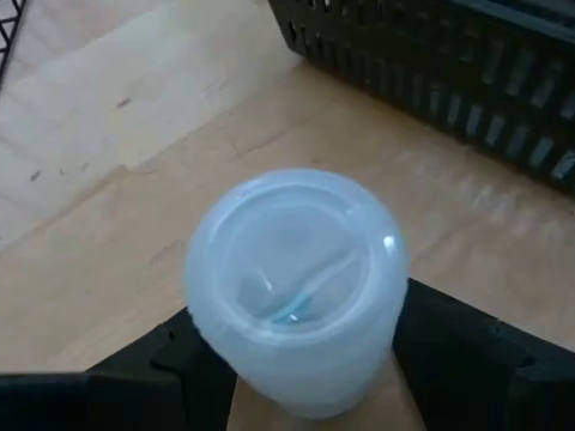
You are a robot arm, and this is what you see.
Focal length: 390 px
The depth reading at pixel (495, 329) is 7 cm.
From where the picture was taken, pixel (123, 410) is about 4 cm away.
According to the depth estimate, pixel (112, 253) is 12 cm from the camera.
